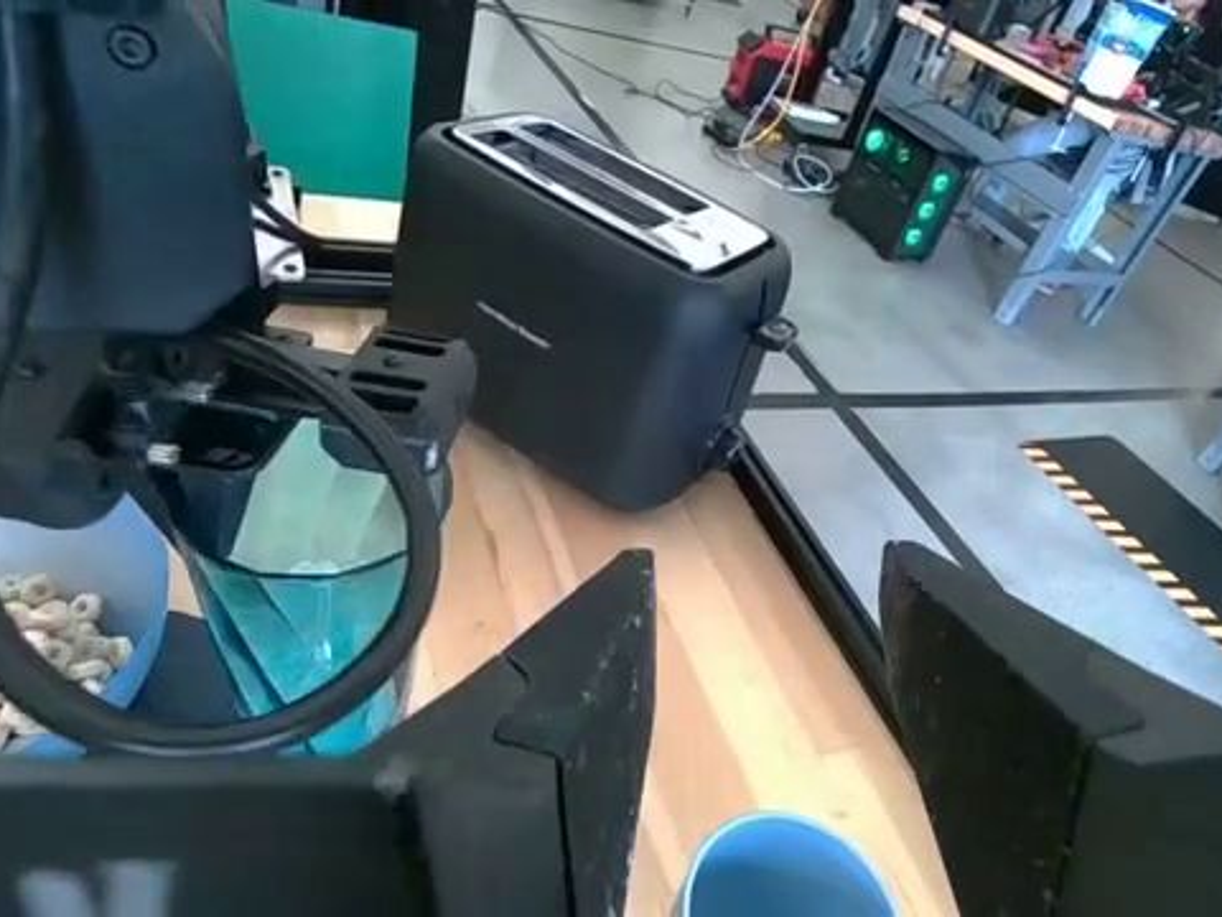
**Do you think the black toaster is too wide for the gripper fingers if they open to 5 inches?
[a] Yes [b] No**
a

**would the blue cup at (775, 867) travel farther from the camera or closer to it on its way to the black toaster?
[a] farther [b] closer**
a

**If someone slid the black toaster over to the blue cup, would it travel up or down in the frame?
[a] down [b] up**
a

